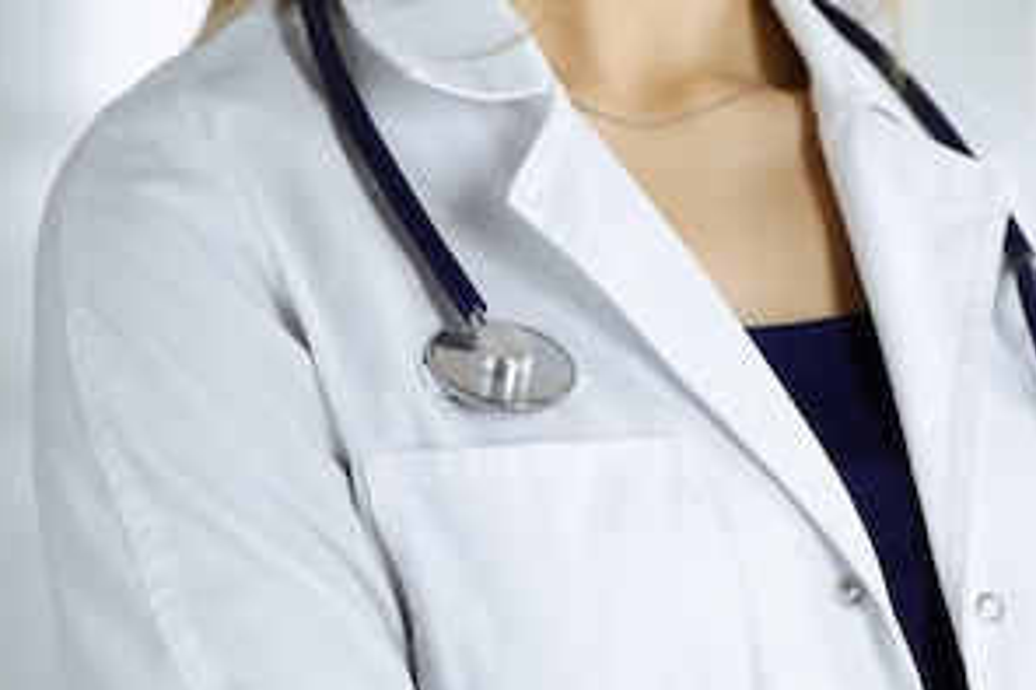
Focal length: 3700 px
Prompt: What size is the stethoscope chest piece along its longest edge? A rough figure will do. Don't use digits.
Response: forty-six millimetres

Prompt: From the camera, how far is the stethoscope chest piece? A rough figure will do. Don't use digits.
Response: one thousand one hundred fifty-eight millimetres

